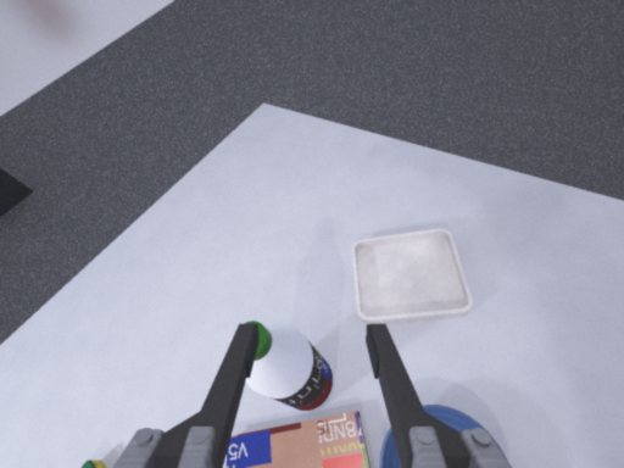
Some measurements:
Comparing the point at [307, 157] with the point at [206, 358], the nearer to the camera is the point at [206, 358].
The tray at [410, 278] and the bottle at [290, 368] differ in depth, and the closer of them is the bottle.
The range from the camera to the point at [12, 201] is 2162 millimeters.
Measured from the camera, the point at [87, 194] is 2042 millimeters away.
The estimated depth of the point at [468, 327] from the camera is 409 millimeters.
